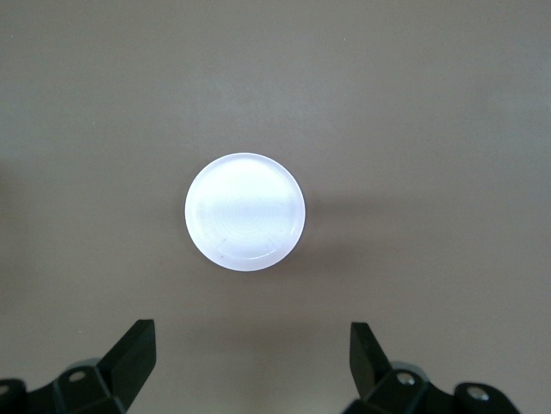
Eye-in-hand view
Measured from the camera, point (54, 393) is 0.099 metres away.
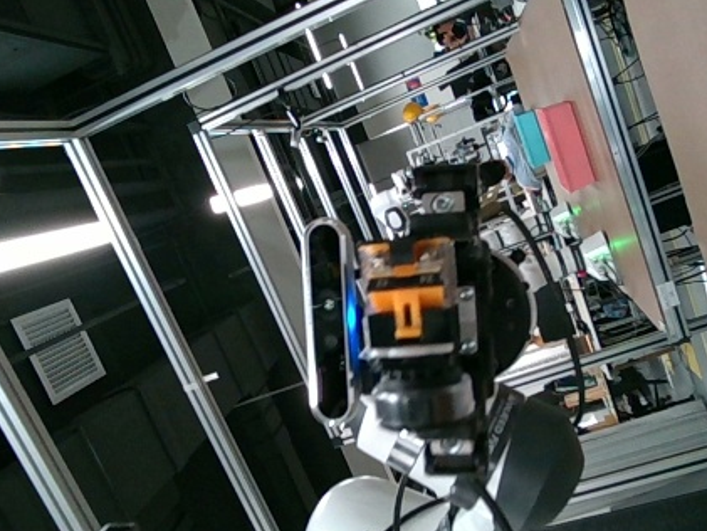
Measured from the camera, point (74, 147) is 1.384 metres away.
